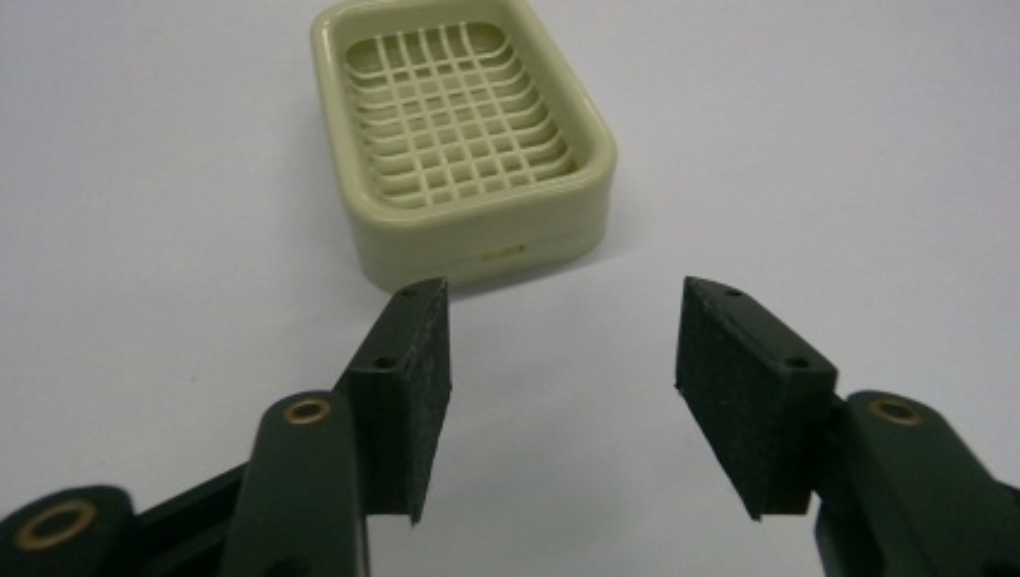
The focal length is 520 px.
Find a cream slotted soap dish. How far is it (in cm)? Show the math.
Position in the image: (482, 227)
Opposite edges: (335, 160), (591, 102)
Size in the image = sqrt((591 - 335)**2 + (160 - 102)**2) = 262 px
Actual size ~ 8.4 cm
Distance = focal length * actual size / size in the image = 520 * 8.4 / 262 = 16.7 cm
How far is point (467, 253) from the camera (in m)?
0.16
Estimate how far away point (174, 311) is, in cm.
16.3
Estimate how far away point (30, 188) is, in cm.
19.1
